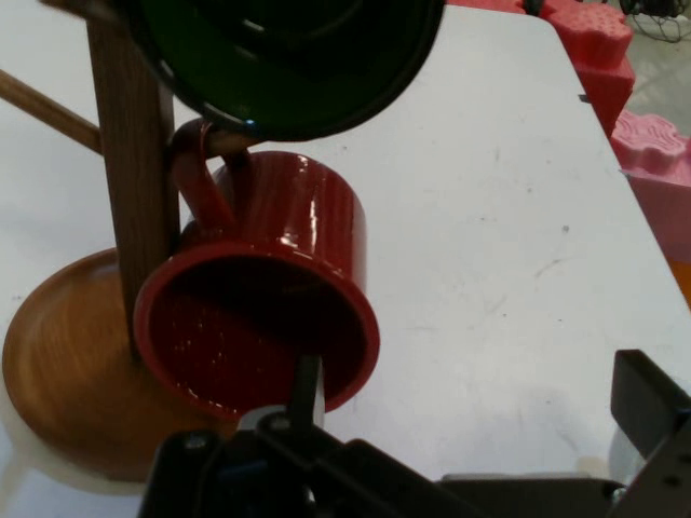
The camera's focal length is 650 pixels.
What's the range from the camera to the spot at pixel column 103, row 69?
About 0.223 m

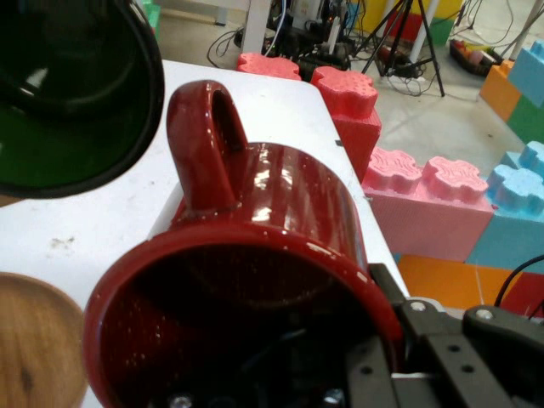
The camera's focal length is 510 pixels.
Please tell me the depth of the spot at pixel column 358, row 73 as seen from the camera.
About 1.027 m

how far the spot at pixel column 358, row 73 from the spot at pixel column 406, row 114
About 1.322 m

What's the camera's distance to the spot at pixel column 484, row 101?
About 2.597 m

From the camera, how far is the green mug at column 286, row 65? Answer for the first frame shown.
About 0.236 m

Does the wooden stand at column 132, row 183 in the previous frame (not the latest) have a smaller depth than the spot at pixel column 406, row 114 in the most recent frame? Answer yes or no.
Yes

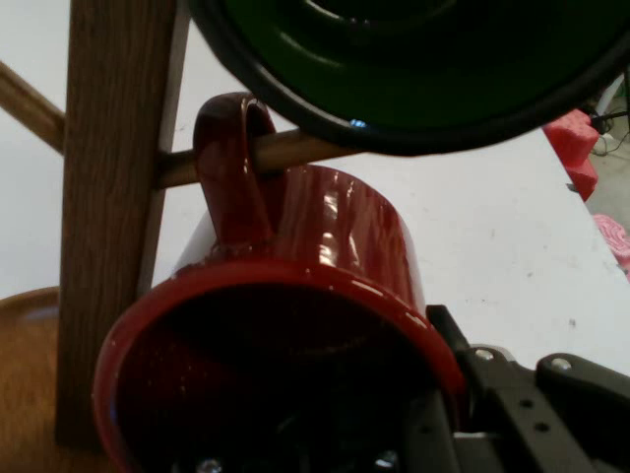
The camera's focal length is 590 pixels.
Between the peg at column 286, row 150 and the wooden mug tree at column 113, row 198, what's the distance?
About 0.055 m

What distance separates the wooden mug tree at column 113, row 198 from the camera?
About 0.159 m

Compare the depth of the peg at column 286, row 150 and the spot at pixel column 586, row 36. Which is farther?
The peg at column 286, row 150

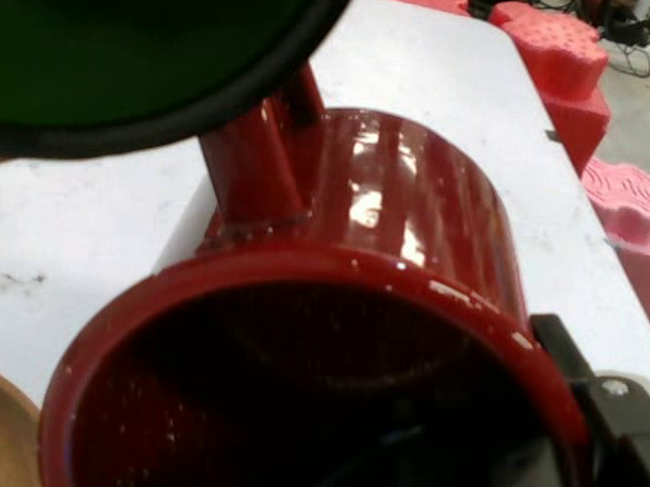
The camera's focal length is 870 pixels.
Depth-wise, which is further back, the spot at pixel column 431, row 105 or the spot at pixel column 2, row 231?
The spot at pixel column 431, row 105

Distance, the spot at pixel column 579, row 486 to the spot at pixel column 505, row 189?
About 0.415 m

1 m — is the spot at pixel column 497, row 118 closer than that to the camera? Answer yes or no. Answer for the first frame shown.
Yes

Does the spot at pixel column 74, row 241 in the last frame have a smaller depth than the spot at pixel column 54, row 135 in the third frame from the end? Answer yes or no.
No

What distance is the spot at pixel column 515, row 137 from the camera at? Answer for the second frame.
About 2.314 m

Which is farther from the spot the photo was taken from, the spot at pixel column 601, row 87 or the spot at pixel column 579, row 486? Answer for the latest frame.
The spot at pixel column 601, row 87

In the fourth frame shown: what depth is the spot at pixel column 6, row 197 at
About 0.414 m

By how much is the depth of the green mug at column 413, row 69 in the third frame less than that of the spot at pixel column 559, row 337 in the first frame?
0.272 m

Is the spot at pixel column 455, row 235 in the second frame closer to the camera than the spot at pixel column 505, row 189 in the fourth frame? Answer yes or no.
No

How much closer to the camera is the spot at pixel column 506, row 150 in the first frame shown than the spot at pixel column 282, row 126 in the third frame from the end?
0.126 m

